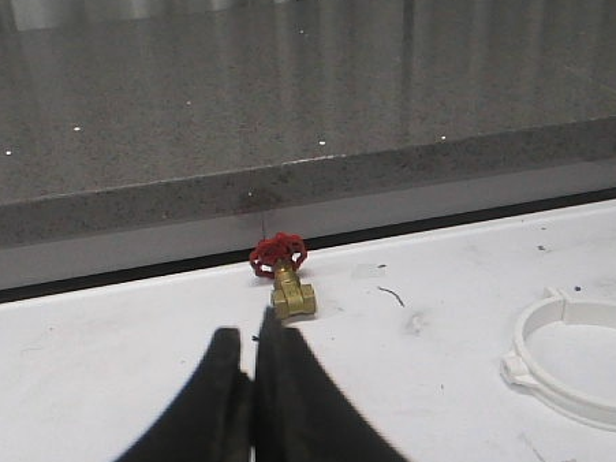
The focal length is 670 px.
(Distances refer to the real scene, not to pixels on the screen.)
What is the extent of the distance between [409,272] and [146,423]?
269mm

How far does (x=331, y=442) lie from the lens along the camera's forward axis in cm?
8.3

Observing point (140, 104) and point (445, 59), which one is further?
point (445, 59)

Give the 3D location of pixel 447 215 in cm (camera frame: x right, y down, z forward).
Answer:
(13.8, -1.6, 67.8)

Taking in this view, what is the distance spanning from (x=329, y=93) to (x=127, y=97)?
0.235 m

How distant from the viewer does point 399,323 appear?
0.551 meters

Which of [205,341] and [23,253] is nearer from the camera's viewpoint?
[205,341]

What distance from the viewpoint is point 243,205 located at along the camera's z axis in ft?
1.992

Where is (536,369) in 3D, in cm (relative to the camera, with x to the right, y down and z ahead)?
(15.4, 9.4, 47.2)

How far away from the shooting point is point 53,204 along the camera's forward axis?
1.828 feet

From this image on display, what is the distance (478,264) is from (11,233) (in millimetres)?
412

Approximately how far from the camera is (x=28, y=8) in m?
1.057

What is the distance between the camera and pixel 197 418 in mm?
89

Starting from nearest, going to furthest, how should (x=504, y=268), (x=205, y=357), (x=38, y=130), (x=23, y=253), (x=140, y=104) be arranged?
1. (x=205, y=357)
2. (x=23, y=253)
3. (x=504, y=268)
4. (x=38, y=130)
5. (x=140, y=104)

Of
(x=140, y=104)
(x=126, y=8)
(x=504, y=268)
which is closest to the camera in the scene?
(x=504, y=268)

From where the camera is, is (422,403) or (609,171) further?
(609,171)

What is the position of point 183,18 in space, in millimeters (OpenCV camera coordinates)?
(-207, -354, 1103)

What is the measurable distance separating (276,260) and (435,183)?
0.175m

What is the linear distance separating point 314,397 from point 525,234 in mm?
603

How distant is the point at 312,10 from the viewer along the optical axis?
1104mm

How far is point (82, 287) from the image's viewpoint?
1.977ft

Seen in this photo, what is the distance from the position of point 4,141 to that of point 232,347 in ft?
2.070

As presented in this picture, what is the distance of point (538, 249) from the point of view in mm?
638
